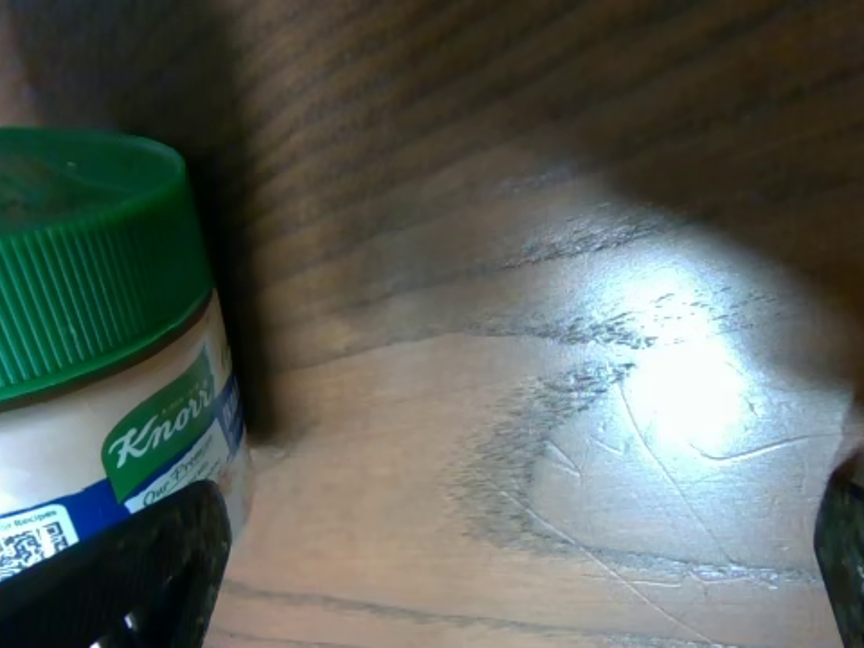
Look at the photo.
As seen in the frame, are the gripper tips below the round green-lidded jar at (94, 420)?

yes

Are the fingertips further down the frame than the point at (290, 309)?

yes

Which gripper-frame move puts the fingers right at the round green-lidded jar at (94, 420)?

left by 6.1 centimeters, up by 2.3 centimeters and back by 0.1 centimeters

